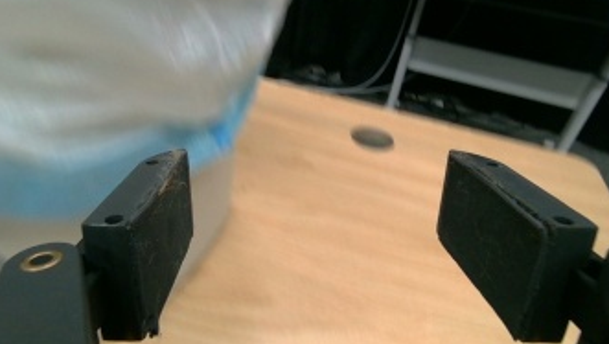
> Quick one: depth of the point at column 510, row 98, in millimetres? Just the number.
1933
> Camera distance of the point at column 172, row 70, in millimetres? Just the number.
153
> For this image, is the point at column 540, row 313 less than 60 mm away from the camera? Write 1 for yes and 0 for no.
0
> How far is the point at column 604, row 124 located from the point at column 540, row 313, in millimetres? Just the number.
2210
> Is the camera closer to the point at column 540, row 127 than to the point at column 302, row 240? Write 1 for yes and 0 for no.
0
